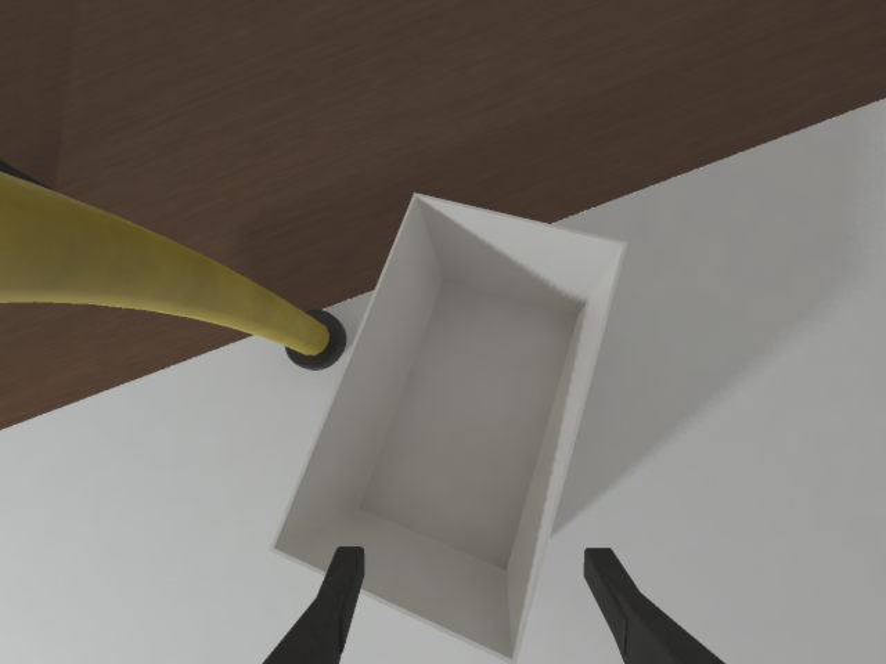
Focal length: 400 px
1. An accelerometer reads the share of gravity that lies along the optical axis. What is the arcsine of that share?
Around 73°
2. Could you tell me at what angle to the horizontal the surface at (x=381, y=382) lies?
Around 90°
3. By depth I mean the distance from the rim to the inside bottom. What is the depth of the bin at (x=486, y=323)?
Around 0.214 meters
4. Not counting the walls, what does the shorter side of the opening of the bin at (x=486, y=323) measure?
Around 0.202 meters
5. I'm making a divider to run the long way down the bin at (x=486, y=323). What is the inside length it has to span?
Around 0.342 meters
